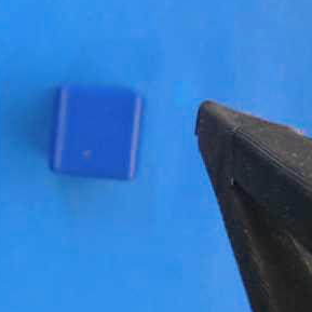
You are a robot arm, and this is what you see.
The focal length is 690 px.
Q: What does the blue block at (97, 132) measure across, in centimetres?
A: 4.0
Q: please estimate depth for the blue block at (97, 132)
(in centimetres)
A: 30.9
